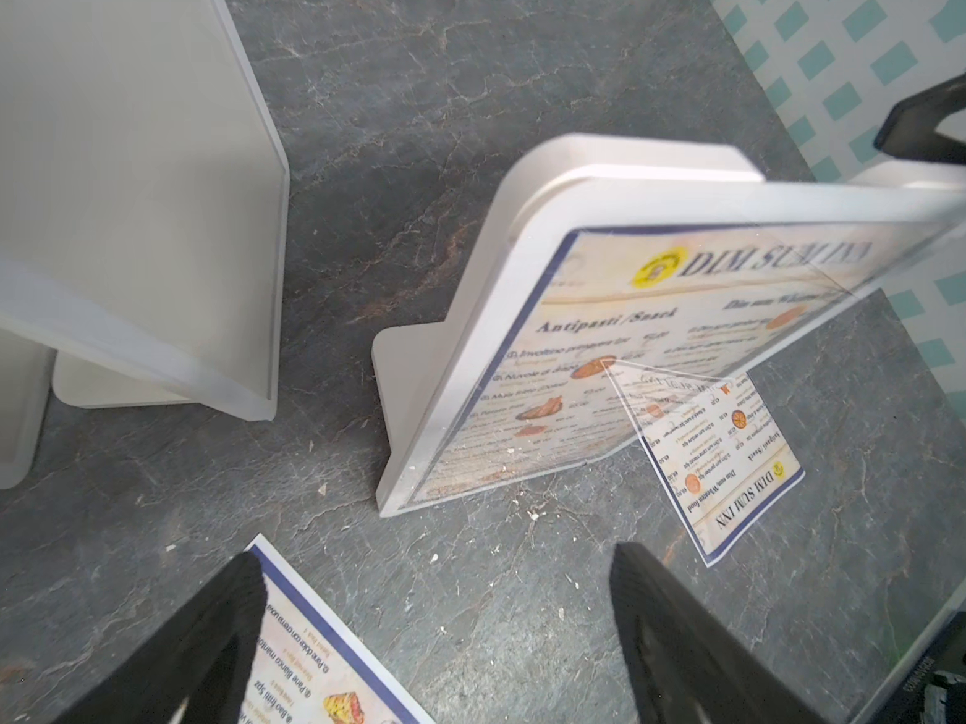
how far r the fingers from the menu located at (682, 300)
Straight-line range from the fingertips to the menu located at (682, 300): 3.7 inches.

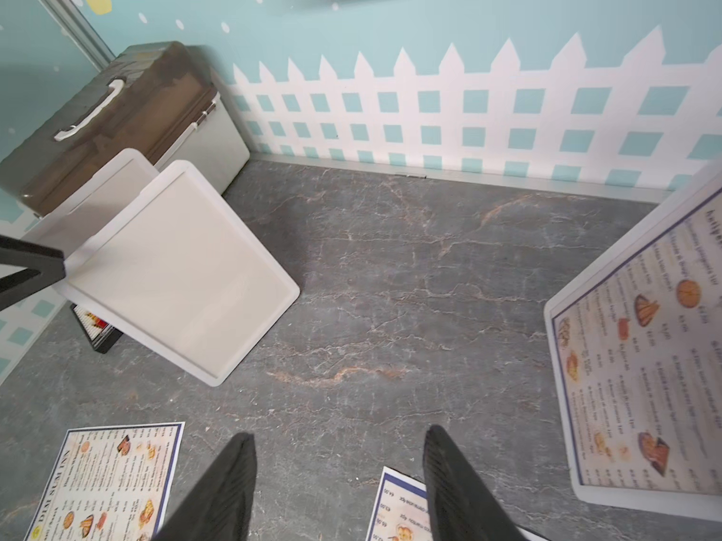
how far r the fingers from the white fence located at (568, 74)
Straight-line range from the fingertips to the white fence located at (568, 74): 17.6 inches.

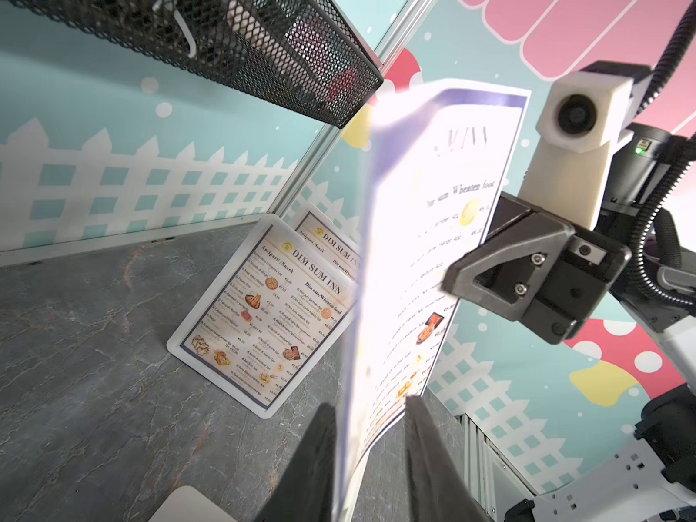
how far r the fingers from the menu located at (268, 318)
Straight-line range from the fingertips to the menu located at (268, 318): 12.5 inches.

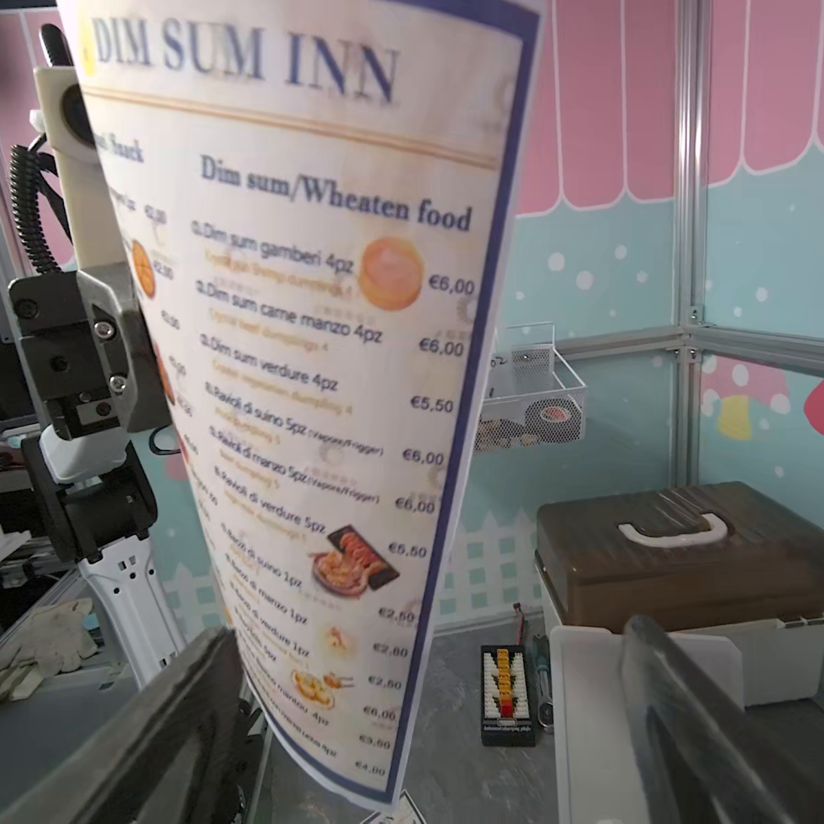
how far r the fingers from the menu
Straight-line range from the fingertips to the menu: 3.7 inches.

